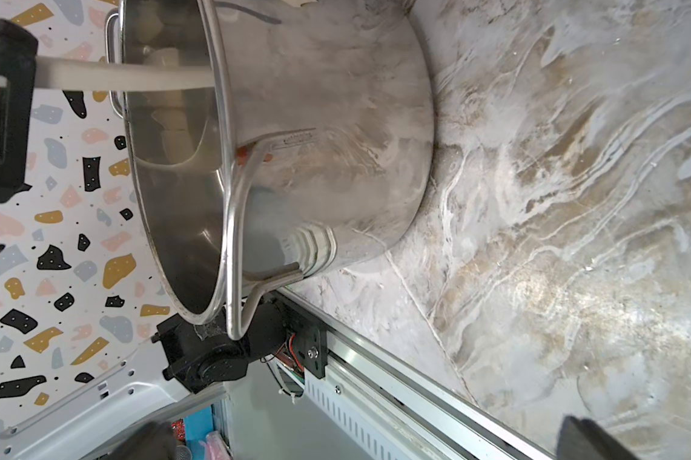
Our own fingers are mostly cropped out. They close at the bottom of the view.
Is the large shiny steel pot at column 280, row 164 less than 30 cm away from the gripper tips or not? Reply YES or NO. Answer: YES
Is the cream-white plastic ladle at column 62, row 73 inside 10 cm of the manipulator's finger tips? Reply YES or NO. Answer: NO
